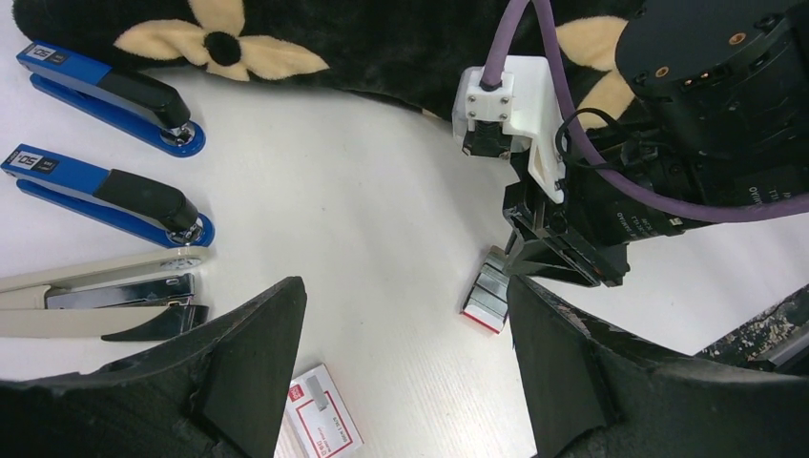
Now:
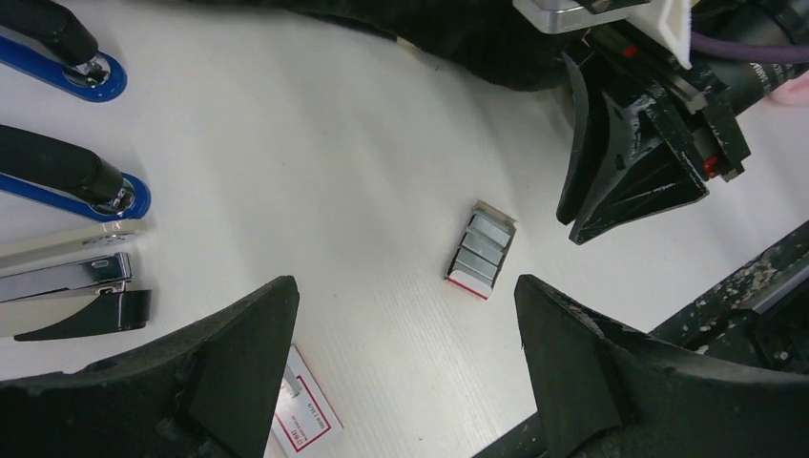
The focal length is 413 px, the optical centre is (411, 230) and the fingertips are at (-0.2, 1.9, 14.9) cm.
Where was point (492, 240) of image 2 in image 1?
[504, 281]
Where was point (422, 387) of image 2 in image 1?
[437, 413]
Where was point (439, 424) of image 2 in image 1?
[453, 449]
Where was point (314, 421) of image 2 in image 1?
[338, 434]
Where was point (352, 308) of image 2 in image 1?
[376, 335]
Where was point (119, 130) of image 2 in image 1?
[196, 179]
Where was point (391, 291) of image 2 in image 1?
[412, 322]
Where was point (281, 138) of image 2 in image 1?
[323, 189]
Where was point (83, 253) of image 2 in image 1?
[160, 273]
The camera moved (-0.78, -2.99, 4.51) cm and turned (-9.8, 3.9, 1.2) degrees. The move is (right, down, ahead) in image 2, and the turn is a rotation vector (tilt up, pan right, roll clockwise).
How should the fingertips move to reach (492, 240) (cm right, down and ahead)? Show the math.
Match in image 1: (504, 281)
Lens distortion: small
With the camera's turn undone = (504, 281) rotated by (9.8, -3.9, -1.2) degrees = (475, 208)
Disparity in y = 208 - 240 = -32 px
Pixels from centre = 208 - 230 = -22 px
Depth = (focal length × move down - pixels from centre × move ahead) / disparity = (413 × (-2.99) - (-22) × 4.51) / (-32) = (-1234.87 - (-99.22)) / (-32) = -1135.65 / (-32) = 35.5 cm
Right of the camera = (x - centre x) × depth / focal length = (492 - 411) × 35.5 / 413 = 7.0 cm
Down from the camera = (y - centre y) × depth / focal length = (240 - 230) × 35.5 / 413 = 0.9 cm
From the fingertips = (right, down, depth) - fingertips = (7.0, 0.9, 35.5) - (-0.2, 1.9, 14.9) = (7.2, -1.0, 20.6) cm
Between the fingers? no
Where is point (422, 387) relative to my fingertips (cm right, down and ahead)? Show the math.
Match in image 1: (437, 413)
Lens distortion: small
With the camera's turn undone = (437, 413) rotated by (9.8, -3.9, -1.2) degrees = (411, 333)
Disparity in y = 333 - 387 = -54 px
Pixels from centre = 333 - 230 = 103 px
Depth = (focal length × move down - pixels from centre × move ahead) / disparity = (413 × (-2.99) - 103 × 4.51) / (-54) = (-1234.87 - 464.53) / (-54) = -1699.4 / (-54) = 31.5 cm
Right of the camera = (x - centre x) × depth / focal length = (422 - 411) × 31.5 / 413 = 0.8 cm
Down from the camera = (y - centre y) × depth / focal length = (387 - 230) × 31.5 / 413 = 12.0 cm
From the fingertips = (right, down, depth) - fingertips = (0.8, 12.0, 31.5) - (-0.2, 1.9, 14.9) = (1.0, 10.1, 16.6) cm
Between the fingers? no
